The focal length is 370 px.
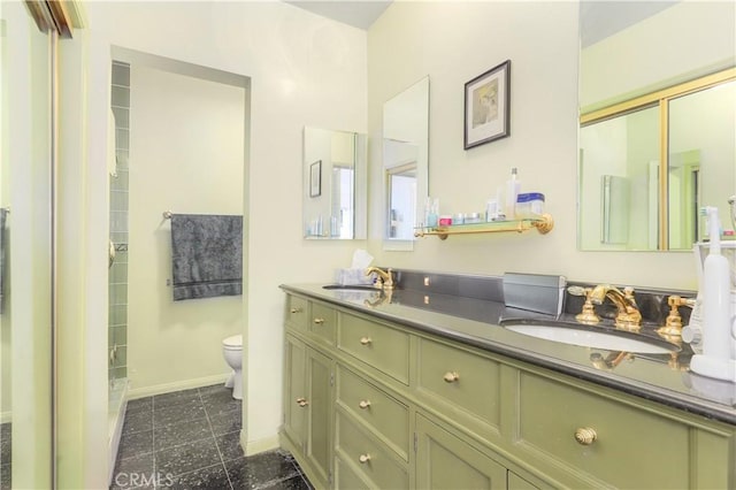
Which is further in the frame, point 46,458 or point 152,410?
point 152,410

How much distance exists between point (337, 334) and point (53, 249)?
121cm

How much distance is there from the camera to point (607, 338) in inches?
39.8

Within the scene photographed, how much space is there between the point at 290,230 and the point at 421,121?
38.6 inches

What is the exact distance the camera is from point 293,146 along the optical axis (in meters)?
2.22

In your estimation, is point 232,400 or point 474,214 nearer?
point 474,214

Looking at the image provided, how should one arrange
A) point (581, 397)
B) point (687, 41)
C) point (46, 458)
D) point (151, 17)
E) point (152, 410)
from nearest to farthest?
1. point (581, 397)
2. point (687, 41)
3. point (46, 458)
4. point (151, 17)
5. point (152, 410)

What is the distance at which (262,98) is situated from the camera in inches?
83.8

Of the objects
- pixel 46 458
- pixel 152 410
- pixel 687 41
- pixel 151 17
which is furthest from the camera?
pixel 152 410

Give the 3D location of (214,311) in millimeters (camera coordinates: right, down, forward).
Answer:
(-1287, 554, 3080)

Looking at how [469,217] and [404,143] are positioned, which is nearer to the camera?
[469,217]

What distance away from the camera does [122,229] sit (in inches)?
101

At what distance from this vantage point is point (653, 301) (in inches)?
41.2

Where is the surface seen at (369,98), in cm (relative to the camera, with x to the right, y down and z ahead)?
(1, -98, 246)

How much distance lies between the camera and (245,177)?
216 centimetres

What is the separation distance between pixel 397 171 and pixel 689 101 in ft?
4.47

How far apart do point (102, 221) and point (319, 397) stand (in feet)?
4.25

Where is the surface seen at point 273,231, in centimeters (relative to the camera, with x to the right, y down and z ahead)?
(-56, -8, 215)

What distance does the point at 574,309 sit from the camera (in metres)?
1.23

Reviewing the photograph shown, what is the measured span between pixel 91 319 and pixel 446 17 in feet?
7.33

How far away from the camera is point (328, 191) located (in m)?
2.33

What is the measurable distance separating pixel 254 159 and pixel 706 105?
1917mm

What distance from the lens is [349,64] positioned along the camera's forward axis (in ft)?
7.97
